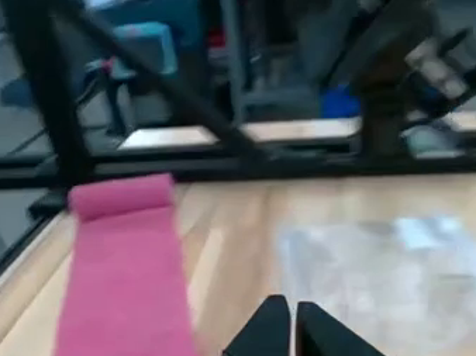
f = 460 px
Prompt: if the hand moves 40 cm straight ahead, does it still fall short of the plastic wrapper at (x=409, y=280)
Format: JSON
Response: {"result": false}

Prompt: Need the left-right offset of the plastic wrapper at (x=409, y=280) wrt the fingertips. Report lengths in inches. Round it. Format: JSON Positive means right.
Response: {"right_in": 4}

